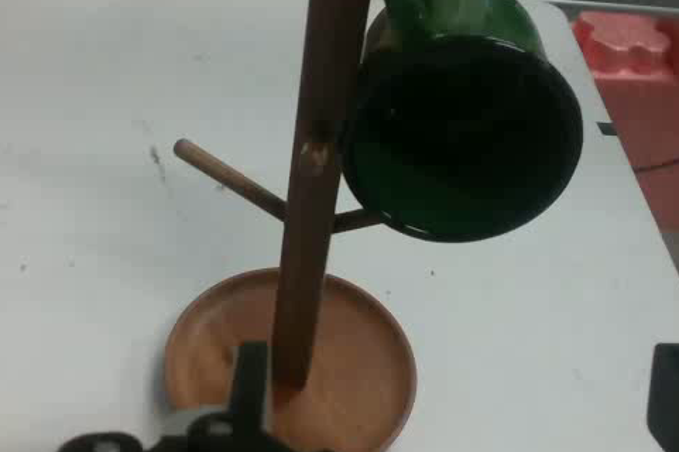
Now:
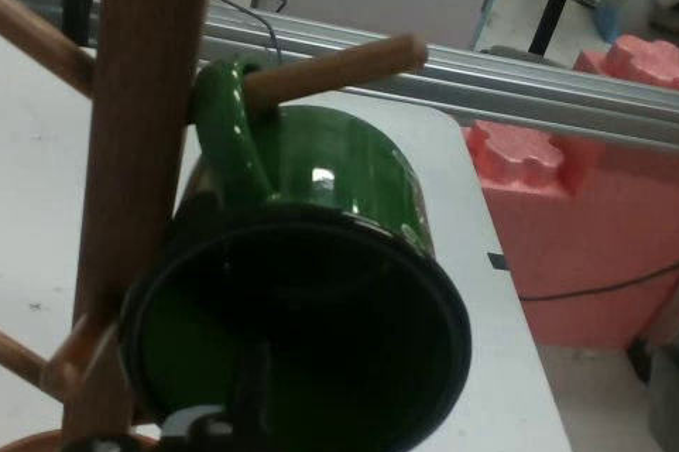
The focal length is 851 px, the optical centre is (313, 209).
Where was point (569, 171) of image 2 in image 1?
[676, 55]
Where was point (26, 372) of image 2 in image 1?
[258, 197]
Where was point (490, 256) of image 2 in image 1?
[599, 125]
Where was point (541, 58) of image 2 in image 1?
out of view
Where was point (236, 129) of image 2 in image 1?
out of view
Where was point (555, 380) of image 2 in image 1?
[671, 261]
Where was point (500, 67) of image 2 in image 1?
out of view
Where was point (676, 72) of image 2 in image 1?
out of view
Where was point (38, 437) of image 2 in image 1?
[245, 274]
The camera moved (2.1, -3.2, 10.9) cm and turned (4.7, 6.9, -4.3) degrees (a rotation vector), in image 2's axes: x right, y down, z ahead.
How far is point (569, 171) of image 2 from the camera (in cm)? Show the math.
Match in image 1: (676, 55)
Lens distortion: small
Without the rotation = (676, 55) rotated by (-4.7, -6.9, 4.3) degrees = (565, 154)
Disparity in y = 154 - 171 = -17 px
Pixels from centre = 154 - 209 = -55 px
Depth = (focal length * move down - pixels from centre * move ahead) / disparity = (851 * (-3.2) - (-55) * 10.9) / (-17) = (-2723.2 - (-599.5)) / (-17) = -2123.7 / (-17) = 124.9 cm
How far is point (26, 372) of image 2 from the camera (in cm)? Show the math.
Match in image 1: (258, 197)
Lens distortion: small
Without the rotation = (258, 197) rotated by (-4.7, -6.9, 4.3) degrees = (152, 259)
Disparity in x = 152 - 26 = 126 px
Pixels from centre = 152 - 313 = -161 px
Depth = (focal length * move right - pixels from centre * move ahead) / disparity = (851 * 2.1 - (-161) * 10.9) / 126 = (1787.1 - (-1754.9)) / 126 = 3542 / 126 = 28.1 cm
